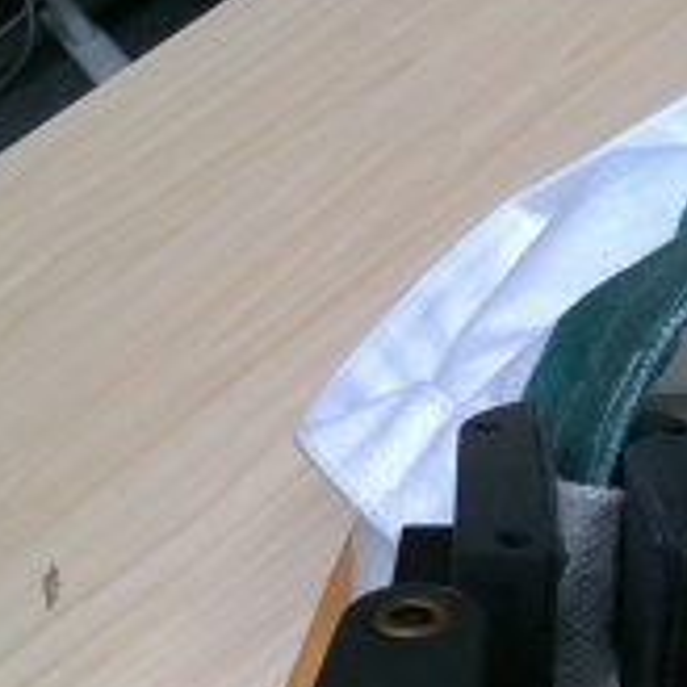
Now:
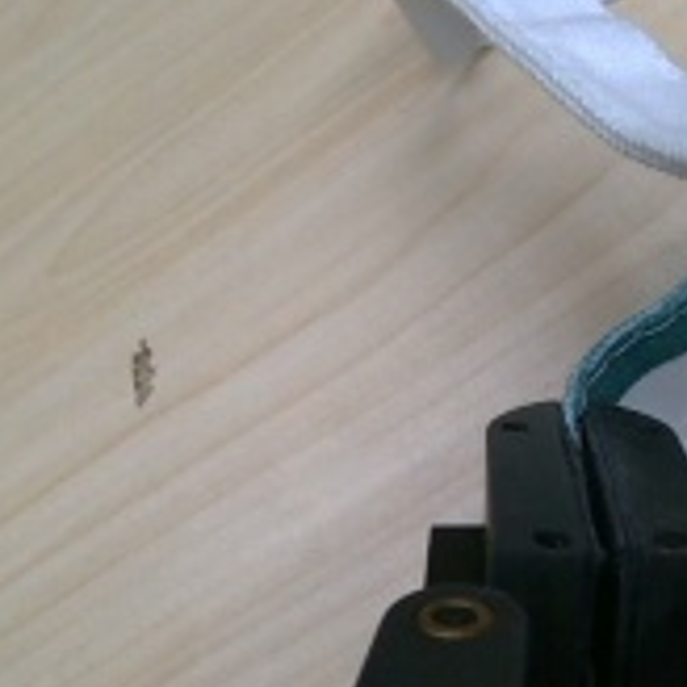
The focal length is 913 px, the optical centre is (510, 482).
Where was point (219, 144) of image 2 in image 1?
[107, 430]
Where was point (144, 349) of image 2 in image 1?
[53, 570]
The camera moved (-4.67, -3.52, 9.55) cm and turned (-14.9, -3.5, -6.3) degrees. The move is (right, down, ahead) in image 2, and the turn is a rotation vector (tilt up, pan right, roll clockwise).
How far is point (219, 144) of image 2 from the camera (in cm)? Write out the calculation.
In image 1: (107, 430)
Lens distortion: small
With the camera's turn undone = (107, 430) rotated by (14.9, 3.5, 6.3) degrees = (173, 144)
Shift in x = 173 − 219 = -46 px
Pixels from centre = 173 − 510 = -337 px
Depth = (focal length × move right − pixels from centre × move ahead) ÷ shift = (913 × (-4.67) − (-337) × 9.55) ÷ (-46) = (-4263.71 − (-3218.35)) ÷ (-46) = -1045.36 ÷ (-46) = 22.7 cm
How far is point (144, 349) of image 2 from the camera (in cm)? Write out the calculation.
In image 1: (53, 570)
Lens distortion: small
With the camera's turn undone = (53, 570) rotated by (14.9, 3.5, 6.3) degrees = (121, 285)
Shift in y = 285 − 349 = -64 px
Pixels from centre = 285 − 482 = -197 px
Depth = (focal length × move down − pixels from centre × move ahead) ÷ shift = (913 × (-3.52) − (-197) × 9.55) ÷ (-64) = (-3213.76 − (-1881.35)) ÷ (-64) = -1332.41 ÷ (-64) = 20.8 cm
